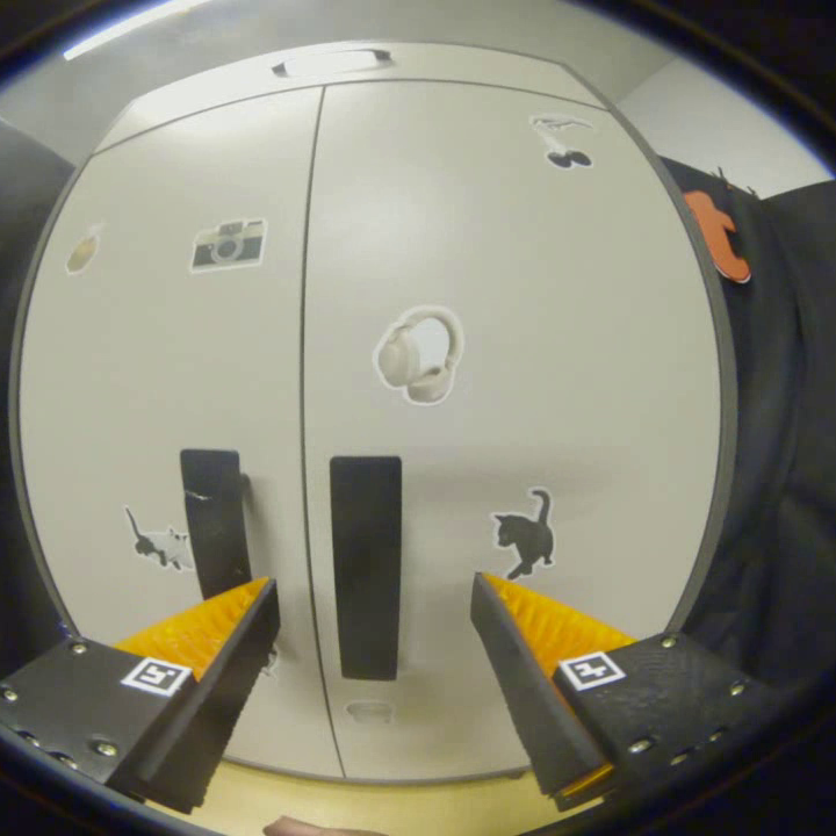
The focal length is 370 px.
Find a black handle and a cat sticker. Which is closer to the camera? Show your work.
Black handle: at (362, 474), depth ≈ 15.9 cm
Cat sticker: at (523, 532), depth ≈ 18.7 cm
Depths: 15.9 < 18.7
Answer: black handle
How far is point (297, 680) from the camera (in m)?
0.211
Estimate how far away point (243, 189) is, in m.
0.189
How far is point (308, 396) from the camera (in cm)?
19.2
